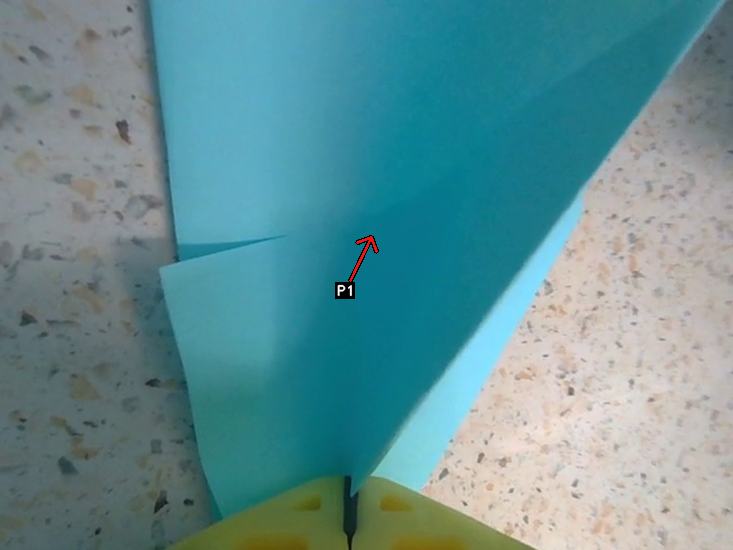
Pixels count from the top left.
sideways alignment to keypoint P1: Right: 0.3 centimetres
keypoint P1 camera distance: 9.8 centimetres
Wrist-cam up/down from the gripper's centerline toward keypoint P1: Up
